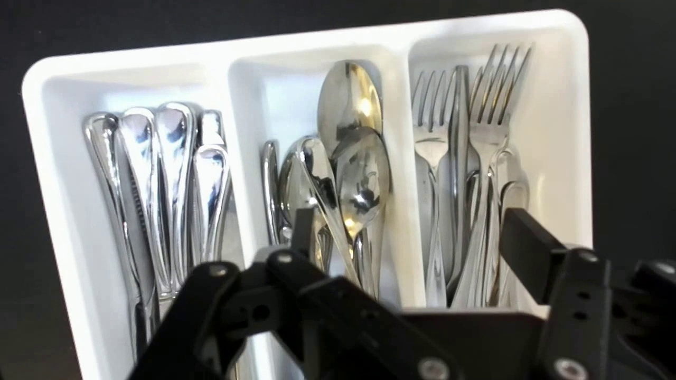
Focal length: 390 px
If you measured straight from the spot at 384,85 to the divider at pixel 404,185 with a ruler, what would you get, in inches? 2 inches
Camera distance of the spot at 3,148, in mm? 245 millimetres
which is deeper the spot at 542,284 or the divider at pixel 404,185 the divider at pixel 404,185
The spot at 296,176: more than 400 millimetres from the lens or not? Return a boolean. false
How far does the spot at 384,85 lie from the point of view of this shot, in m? 0.22 metres
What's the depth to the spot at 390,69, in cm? 21 centimetres
